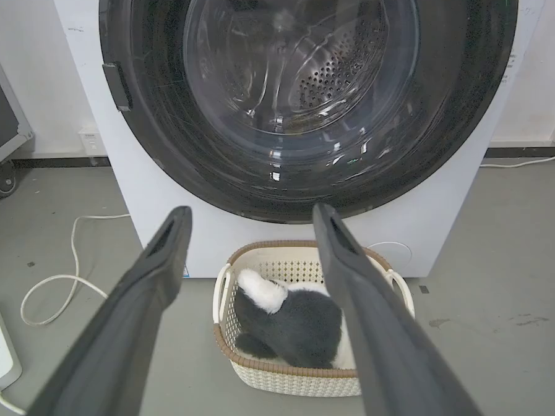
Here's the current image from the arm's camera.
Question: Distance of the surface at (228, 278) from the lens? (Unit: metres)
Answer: The surface at (228, 278) is at a depth of 0.540 metres.

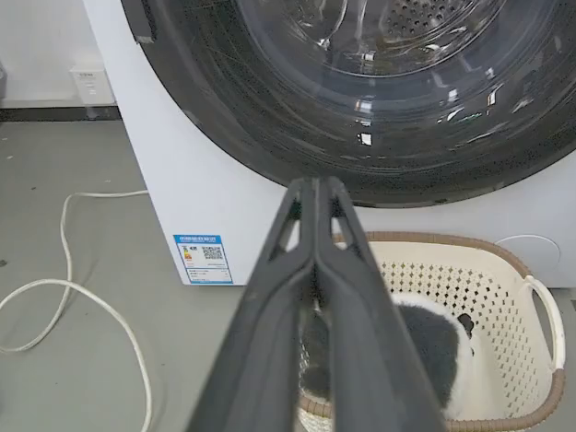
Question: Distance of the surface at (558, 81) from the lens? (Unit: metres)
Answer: The surface at (558, 81) is at a depth of 0.386 metres.

